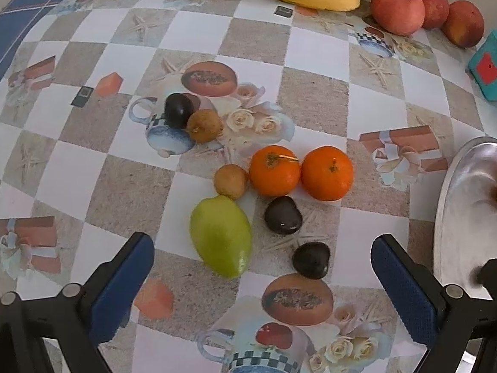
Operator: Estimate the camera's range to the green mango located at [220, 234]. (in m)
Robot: 0.150m.
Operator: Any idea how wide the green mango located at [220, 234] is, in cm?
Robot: 3.8cm.
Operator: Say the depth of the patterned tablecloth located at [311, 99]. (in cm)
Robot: 23.1cm.
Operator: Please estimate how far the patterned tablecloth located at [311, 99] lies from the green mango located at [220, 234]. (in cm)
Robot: 14.5cm.
